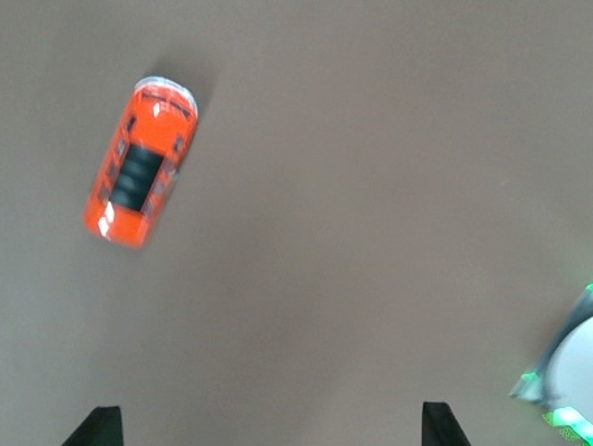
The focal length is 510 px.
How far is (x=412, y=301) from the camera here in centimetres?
51.6

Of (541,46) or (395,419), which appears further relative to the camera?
(395,419)

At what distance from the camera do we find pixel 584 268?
0.557 metres

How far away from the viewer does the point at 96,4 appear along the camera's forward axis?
362mm

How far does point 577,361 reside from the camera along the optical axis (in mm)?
565

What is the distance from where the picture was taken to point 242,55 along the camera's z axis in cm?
39.7

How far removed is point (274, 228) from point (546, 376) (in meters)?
0.400

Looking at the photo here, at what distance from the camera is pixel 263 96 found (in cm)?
41.2

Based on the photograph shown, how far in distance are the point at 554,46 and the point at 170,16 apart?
33.7 cm

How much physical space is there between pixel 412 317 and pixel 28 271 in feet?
1.184

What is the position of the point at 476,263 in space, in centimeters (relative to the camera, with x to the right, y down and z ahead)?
(18.5, 4.2, 51.8)

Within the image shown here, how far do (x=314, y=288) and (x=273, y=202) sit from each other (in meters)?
0.096

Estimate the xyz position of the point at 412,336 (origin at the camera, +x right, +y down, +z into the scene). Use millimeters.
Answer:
(122, 120, 532)

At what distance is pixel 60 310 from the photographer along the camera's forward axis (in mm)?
434

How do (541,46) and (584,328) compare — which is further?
(584,328)

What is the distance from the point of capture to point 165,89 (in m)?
0.369

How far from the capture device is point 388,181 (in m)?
0.462

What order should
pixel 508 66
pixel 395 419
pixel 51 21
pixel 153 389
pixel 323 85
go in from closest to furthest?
pixel 51 21, pixel 323 85, pixel 508 66, pixel 153 389, pixel 395 419

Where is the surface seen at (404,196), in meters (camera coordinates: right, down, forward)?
(0.101, -0.024, 0.471)

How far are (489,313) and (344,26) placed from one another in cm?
33.9

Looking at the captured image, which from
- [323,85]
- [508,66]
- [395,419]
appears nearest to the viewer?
[323,85]

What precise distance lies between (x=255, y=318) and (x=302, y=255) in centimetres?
7.5

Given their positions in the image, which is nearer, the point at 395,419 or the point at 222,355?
the point at 222,355
